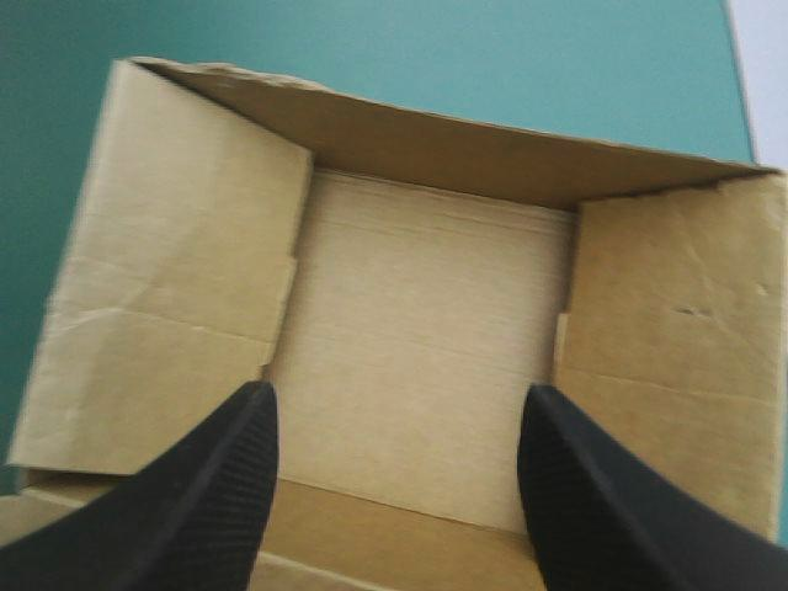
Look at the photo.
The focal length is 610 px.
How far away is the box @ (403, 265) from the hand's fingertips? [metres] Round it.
I'd put it at 0.23 m.

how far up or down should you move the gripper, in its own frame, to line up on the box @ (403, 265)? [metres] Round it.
Move 0.05 m down.

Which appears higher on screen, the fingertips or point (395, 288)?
Point (395, 288) is higher in the 2D image.

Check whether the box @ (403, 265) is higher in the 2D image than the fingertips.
Yes.

